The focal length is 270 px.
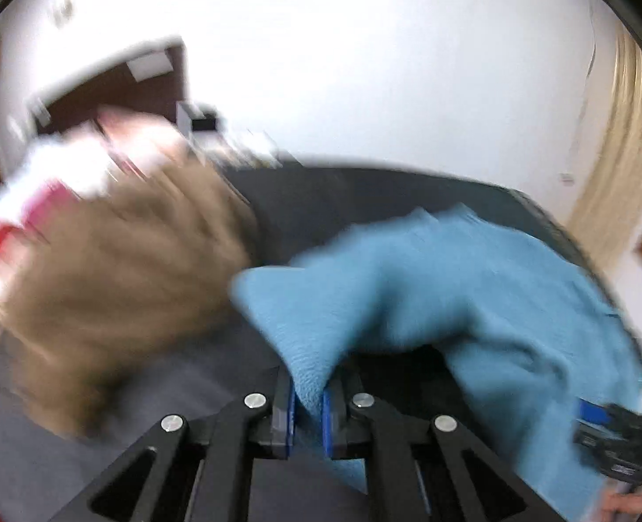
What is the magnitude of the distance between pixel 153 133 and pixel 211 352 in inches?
44.77

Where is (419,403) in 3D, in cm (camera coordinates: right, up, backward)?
(8.5, -11.8, -19.7)

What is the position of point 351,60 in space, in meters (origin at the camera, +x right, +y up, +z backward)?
(0.125, 0.749, -0.814)

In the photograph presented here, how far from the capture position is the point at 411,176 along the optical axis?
58.4 cm

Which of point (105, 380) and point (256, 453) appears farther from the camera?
point (105, 380)

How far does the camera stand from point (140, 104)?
0.959m

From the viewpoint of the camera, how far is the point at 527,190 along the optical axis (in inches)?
38.06

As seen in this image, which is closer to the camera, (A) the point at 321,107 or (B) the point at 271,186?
(B) the point at 271,186

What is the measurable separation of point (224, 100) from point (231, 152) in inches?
13.95

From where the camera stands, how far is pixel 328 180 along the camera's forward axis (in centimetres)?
51.6

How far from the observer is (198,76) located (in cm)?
90.1

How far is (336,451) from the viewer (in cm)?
6.0

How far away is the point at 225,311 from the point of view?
0.259m

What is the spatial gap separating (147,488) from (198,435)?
0.082ft

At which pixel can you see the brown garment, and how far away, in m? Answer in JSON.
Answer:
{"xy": [114, 295], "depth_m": 0.184}

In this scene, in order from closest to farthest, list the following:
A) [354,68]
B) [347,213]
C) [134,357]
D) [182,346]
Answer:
[134,357] → [182,346] → [347,213] → [354,68]

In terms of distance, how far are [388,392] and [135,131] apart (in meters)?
1.379

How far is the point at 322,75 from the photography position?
86.9 centimetres
